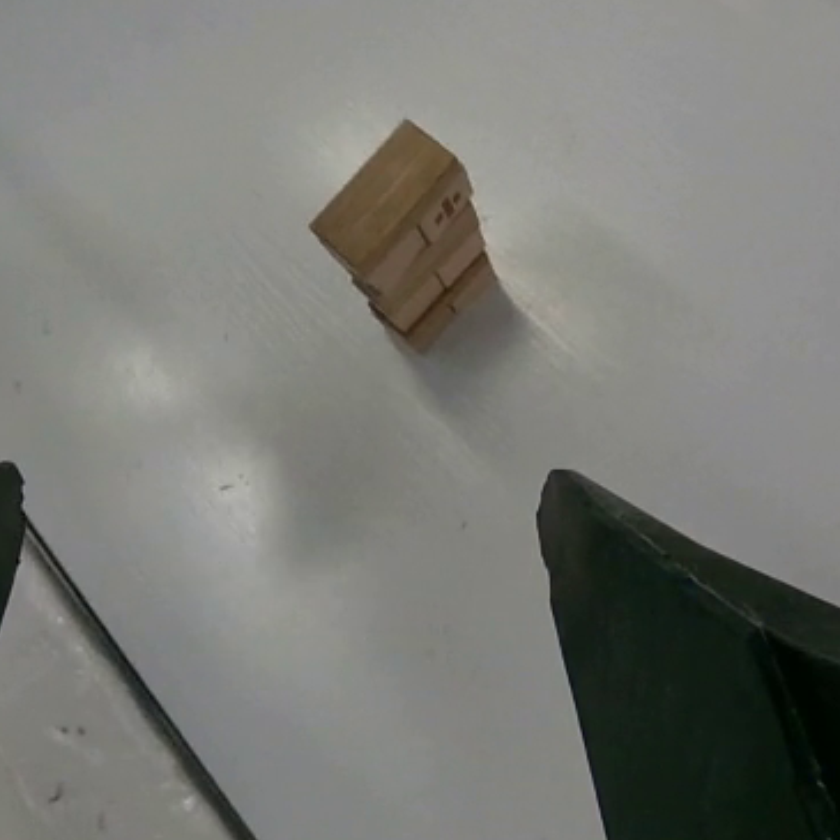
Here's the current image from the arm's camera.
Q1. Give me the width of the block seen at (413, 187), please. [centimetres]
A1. That'd be about 6.1 cm.

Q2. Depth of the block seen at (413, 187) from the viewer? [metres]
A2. Approximately 0.361 m.

